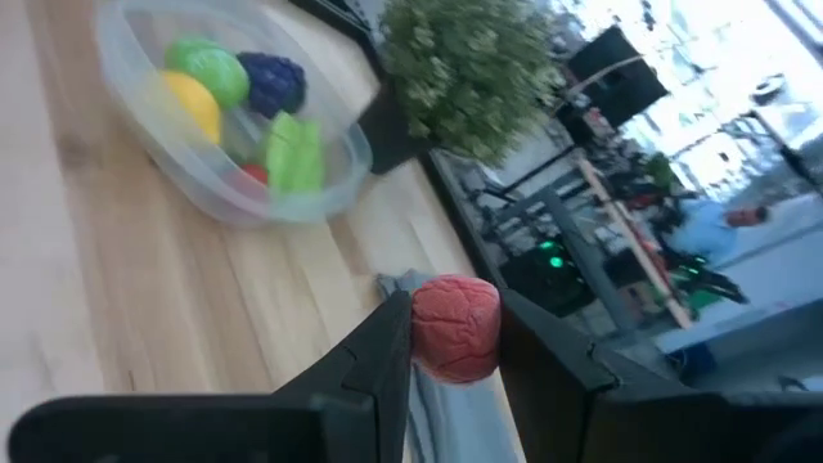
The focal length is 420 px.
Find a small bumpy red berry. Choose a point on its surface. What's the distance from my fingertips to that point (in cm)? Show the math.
Where the fingertips would meet: at (454, 305), depth ~ 10.9 cm
Small bumpy red berry: at (453, 327), depth ~ 9.6 cm
Ahead = object depth - fingertip depth = 9.6 - 10.9 = -1.3 cm
Right of the fingertips ~ -0.2 cm
Down from the fingertips ~ 0.3 cm
Straight-line distance = sqrt(ahead**2 + right**2 + down**2) = sqrt((-1.3)**2 + (-0.2)**2 + 0.3**2) = 1.3 cm
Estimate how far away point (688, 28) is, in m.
3.05
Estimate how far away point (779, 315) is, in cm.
318.2
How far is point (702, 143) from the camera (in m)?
3.09
